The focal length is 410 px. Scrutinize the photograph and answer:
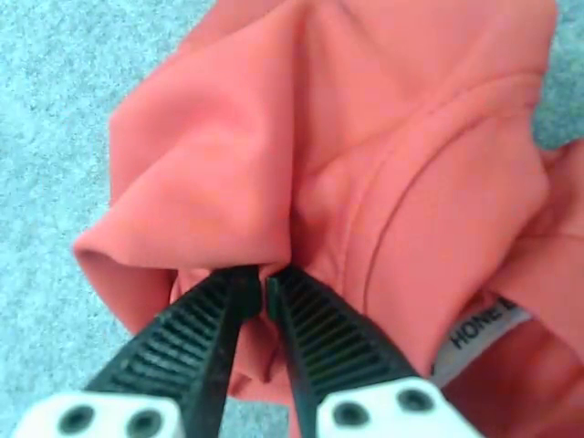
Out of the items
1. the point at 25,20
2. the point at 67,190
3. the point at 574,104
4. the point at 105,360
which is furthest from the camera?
the point at 25,20

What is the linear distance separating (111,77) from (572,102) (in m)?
0.172

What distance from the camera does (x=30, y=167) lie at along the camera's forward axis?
183 mm

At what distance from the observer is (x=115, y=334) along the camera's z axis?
155 millimetres

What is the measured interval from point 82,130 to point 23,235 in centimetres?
5.1

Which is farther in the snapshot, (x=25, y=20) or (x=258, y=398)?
(x=25, y=20)

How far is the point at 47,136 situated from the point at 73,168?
2.2 centimetres

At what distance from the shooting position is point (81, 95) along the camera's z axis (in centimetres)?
18.2

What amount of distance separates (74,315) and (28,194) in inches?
2.32

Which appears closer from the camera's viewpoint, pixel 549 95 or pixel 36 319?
pixel 549 95

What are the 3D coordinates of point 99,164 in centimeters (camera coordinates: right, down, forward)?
(-7.8, -2.0, 17.2)

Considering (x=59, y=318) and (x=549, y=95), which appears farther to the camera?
(x=59, y=318)

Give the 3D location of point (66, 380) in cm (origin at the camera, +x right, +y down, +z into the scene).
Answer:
(-8.3, 6.3, 15.7)

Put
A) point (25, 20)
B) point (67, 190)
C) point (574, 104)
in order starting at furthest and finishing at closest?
point (25, 20) → point (67, 190) → point (574, 104)

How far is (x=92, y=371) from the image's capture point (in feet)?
0.508

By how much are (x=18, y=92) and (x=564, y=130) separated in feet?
0.727

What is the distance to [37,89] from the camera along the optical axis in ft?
0.624

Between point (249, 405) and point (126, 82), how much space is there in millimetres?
137

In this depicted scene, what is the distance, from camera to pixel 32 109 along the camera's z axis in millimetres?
189

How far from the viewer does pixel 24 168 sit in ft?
0.603

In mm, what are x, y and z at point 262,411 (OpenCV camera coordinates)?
(-8, 64, 135)

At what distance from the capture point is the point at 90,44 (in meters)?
0.186

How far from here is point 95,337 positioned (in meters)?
0.157
